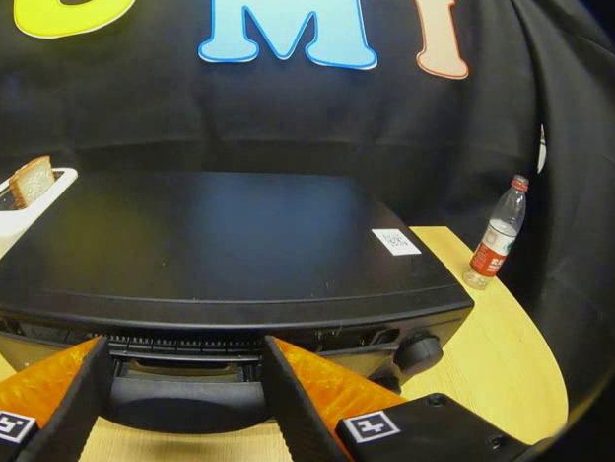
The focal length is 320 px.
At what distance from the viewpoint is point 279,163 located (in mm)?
614

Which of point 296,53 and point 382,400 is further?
point 296,53

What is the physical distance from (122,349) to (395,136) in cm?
67.7

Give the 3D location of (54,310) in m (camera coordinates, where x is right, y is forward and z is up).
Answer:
(-0.120, 0.116, -0.050)

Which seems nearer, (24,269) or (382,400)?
(382,400)

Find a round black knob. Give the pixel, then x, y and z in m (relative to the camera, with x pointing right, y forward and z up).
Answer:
(419,350), at (0.083, 0.190, -0.089)

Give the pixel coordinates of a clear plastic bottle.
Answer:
[498, 237]

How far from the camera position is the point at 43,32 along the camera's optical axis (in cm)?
31.3

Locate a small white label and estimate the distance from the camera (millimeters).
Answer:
(395, 242), 246 millimeters

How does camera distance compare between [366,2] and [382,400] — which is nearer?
[382,400]

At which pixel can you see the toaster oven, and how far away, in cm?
(215, 254), 19.3 cm

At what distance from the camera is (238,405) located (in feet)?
0.41

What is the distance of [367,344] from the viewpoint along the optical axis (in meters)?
0.18

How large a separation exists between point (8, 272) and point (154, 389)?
123mm

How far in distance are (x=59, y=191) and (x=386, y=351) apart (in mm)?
385

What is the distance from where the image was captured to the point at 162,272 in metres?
0.17

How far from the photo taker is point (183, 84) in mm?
478

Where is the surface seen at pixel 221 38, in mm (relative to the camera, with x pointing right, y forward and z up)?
(-121, 454, 392)

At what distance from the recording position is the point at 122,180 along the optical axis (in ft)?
0.90

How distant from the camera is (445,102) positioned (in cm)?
65.3

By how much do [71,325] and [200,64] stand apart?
53.4cm
